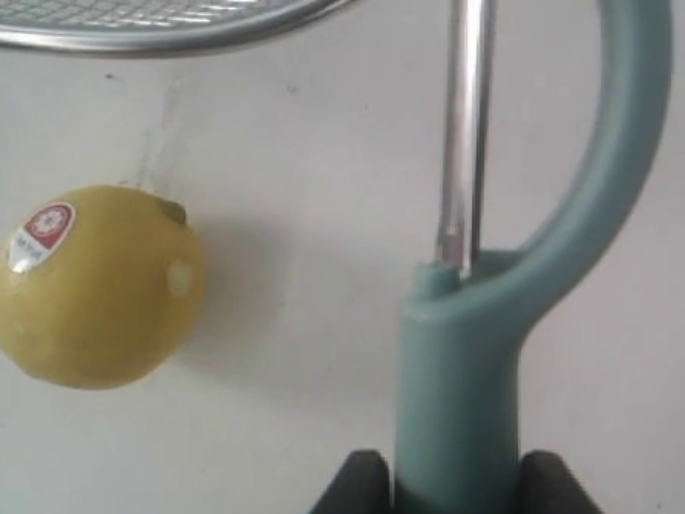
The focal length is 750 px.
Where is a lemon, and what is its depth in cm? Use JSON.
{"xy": [95, 292], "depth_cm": 21.2}
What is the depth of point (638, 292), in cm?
26.2
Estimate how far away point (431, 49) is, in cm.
25.0
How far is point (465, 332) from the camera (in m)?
0.106
